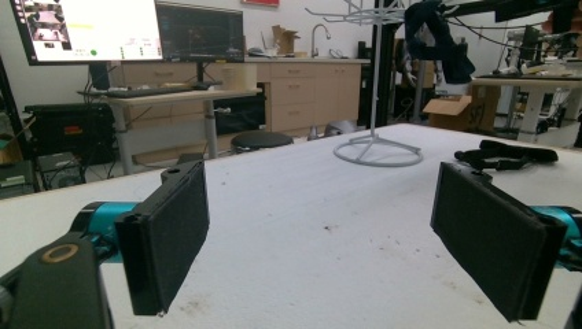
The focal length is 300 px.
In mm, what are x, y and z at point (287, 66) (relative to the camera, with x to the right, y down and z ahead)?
(-24, -980, 3011)

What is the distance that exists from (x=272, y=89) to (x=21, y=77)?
82.09 inches

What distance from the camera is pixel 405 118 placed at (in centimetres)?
368.6

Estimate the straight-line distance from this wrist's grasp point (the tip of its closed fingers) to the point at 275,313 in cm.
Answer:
9.7

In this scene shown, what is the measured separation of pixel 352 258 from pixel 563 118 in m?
2.971

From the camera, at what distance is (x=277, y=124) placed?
10.312 ft

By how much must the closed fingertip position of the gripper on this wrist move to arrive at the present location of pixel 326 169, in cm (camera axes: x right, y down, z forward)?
(3.8, 0.2, 28.7)

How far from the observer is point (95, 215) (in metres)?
0.073

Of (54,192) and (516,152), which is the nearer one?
(54,192)

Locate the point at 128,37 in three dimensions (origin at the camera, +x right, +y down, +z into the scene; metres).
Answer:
(-0.834, -0.647, 1.521)

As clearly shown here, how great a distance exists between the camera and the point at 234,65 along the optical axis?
5.429 feet

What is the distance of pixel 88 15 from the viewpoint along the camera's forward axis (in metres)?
1.368

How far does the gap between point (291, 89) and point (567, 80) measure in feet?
7.051

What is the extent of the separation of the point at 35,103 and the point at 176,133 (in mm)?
1515

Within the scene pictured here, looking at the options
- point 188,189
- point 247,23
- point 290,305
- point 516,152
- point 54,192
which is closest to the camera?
point 188,189

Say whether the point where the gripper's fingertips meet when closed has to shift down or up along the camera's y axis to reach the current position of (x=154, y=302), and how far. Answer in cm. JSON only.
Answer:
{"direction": "down", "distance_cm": 2.5}

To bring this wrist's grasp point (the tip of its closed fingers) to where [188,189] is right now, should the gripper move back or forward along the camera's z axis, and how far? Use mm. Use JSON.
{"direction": "back", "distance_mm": 27}

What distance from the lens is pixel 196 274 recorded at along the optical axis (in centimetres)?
19.7

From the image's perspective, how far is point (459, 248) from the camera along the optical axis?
0.086 meters

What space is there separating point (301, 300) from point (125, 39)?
1742mm

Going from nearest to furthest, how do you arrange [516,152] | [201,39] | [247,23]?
[516,152]
[201,39]
[247,23]

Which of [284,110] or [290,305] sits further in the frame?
[284,110]

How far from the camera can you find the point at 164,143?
1.878 metres

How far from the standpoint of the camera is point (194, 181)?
0.089 m

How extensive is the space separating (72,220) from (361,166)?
13.20 inches

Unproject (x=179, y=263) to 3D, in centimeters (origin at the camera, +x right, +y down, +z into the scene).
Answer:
(-2.9, 2.6, 7.7)

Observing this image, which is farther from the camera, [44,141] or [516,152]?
[44,141]
